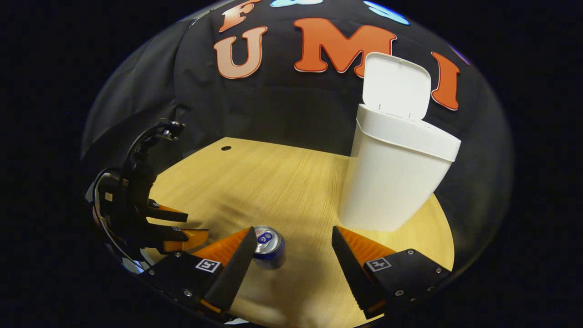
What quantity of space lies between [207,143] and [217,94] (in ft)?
1.052

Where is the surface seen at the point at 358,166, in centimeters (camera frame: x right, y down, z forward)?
(11.4, -0.5, 23.7)

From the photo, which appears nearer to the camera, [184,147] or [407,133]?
[407,133]

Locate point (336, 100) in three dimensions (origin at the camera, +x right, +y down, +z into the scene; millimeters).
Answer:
(154, -269, 442)

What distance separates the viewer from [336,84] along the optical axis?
0.396m

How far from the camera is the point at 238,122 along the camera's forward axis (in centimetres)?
66.7

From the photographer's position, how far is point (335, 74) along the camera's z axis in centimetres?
36.8

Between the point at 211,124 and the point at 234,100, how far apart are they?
0.220 metres

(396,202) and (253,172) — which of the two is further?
(253,172)

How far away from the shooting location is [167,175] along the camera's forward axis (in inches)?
17.56

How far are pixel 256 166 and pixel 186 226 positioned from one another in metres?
0.338

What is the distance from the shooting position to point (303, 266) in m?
0.215

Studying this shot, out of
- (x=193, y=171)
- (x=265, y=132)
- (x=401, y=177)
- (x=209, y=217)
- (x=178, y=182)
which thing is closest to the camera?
(x=401, y=177)

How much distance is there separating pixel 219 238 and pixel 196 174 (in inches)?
12.74

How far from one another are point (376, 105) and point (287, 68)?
0.336m

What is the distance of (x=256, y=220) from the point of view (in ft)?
1.032

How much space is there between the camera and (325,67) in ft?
1.173

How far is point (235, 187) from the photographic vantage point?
1.368 feet

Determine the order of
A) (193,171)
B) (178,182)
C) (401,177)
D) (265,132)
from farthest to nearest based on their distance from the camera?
(265,132) → (193,171) → (178,182) → (401,177)

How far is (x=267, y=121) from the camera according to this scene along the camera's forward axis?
2.013ft

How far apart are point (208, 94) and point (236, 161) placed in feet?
1.504

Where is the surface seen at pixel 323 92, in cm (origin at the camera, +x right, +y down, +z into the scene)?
(10.8, -29.9, 43.5)
